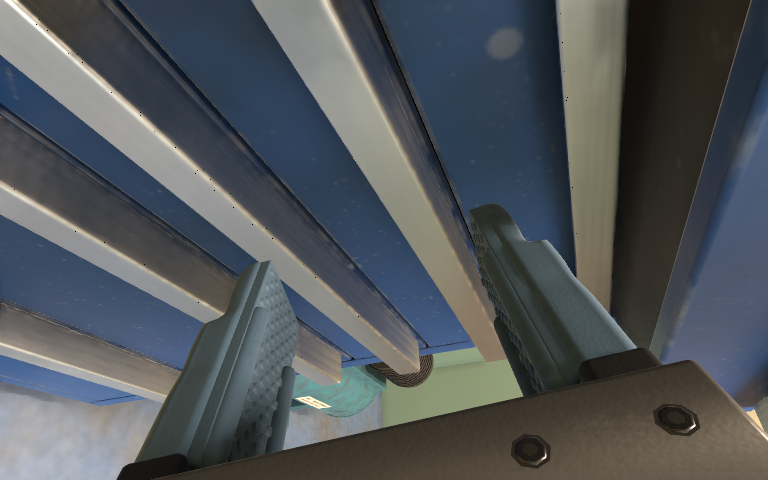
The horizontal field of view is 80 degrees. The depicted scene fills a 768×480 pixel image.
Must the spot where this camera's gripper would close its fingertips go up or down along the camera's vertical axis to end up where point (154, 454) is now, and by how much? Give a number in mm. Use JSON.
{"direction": "down", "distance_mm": 30}

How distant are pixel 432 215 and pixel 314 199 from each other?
3.22 inches

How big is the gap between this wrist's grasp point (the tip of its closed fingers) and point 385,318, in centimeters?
27.3

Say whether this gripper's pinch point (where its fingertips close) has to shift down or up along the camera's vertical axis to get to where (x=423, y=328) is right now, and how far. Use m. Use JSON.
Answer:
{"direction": "down", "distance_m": 0.082}

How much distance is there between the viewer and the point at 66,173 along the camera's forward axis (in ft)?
0.83

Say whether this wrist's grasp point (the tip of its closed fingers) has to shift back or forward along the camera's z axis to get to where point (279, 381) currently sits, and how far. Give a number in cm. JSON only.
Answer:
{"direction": "back", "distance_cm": 2.6}

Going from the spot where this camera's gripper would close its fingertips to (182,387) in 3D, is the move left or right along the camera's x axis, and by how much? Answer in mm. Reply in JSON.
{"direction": "left", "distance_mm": 43}

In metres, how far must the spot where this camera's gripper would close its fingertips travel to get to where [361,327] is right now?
0.24

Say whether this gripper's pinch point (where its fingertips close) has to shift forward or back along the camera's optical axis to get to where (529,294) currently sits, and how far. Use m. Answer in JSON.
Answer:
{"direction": "back", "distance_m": 0.054}

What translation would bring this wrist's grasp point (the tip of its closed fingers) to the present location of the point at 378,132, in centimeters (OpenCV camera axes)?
(-0.1, -5.7, 4.6)

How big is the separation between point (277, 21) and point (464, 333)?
39.6cm

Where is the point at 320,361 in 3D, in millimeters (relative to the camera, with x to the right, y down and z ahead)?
(-67, 127, 480)

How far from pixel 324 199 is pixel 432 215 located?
7.7cm

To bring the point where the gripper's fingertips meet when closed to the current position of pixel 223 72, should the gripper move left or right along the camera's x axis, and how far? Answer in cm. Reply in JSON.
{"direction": "left", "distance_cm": 7.2}

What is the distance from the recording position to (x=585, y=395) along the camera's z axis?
0.202ft

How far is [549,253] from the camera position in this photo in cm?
11.0

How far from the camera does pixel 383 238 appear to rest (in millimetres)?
331

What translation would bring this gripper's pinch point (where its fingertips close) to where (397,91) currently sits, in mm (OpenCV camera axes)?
(8, -82, 69)

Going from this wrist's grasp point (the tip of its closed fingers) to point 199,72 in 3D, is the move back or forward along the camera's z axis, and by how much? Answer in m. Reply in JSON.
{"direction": "forward", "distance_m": 0.057}

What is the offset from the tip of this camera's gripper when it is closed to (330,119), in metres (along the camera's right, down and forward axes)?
(-0.021, -0.061, 0.039)
